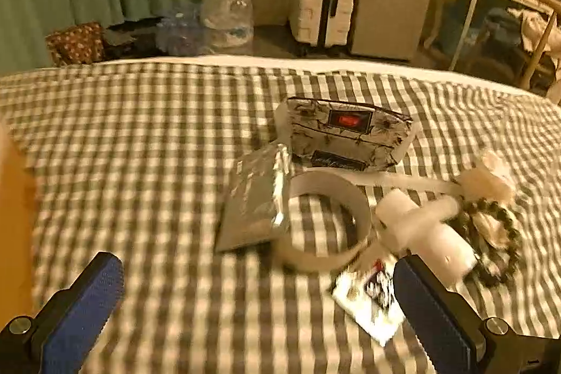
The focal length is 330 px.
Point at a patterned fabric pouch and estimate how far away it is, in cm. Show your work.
Pixel: (347, 133)
Edges: (277, 129), (410, 141)
Apparent size = √((410 - 277)² + (141 - 129)²) = 134 px
Actual size ≈ 12.4 cm
Depth = focal length × actual size / apparent size = 330 × 12.4 / 134 = 30.5 cm
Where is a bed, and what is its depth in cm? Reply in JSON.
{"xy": [184, 128], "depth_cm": 33.7}
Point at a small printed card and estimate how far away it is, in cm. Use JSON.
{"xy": [368, 293], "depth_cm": 22.7}
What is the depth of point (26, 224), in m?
0.23
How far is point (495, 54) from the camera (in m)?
1.29
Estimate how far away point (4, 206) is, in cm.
19.5
